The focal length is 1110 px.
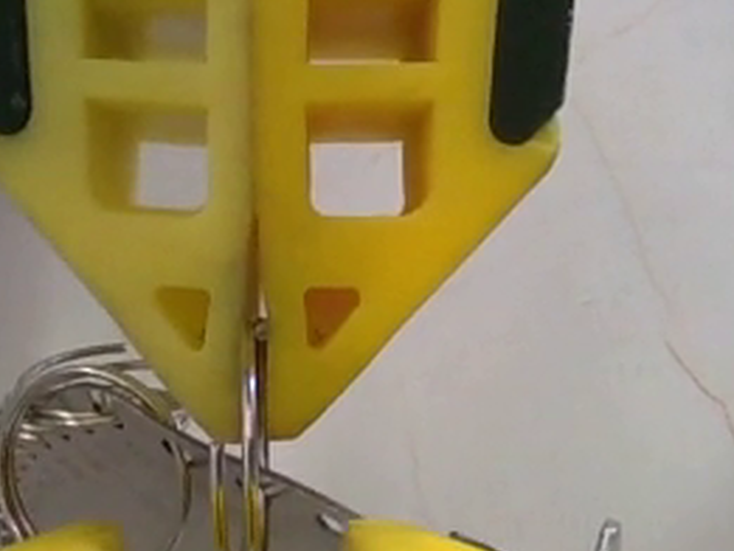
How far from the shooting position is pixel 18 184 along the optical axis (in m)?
0.09

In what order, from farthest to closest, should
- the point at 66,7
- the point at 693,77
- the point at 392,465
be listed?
the point at 693,77, the point at 392,465, the point at 66,7

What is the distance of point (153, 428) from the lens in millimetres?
109

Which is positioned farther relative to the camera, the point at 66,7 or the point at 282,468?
the point at 282,468

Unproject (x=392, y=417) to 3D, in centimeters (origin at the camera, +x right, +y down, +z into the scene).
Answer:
(0.5, 3.2, 26.3)

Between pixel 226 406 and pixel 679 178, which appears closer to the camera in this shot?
pixel 226 406

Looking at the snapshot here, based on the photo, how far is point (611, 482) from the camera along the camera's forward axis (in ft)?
0.81

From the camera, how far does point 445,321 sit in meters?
0.27

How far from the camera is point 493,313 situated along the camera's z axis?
0.27m

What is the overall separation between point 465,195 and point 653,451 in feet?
0.55

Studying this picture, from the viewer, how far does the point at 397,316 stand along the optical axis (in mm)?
98

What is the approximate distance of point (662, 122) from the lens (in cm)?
28.2

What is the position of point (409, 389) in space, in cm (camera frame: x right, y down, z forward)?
(0.9, 2.6, 26.5)

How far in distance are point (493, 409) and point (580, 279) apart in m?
0.04

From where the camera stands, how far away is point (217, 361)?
9.8cm

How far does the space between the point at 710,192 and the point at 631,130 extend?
0.03 metres

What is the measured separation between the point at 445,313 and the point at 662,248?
0.170 ft
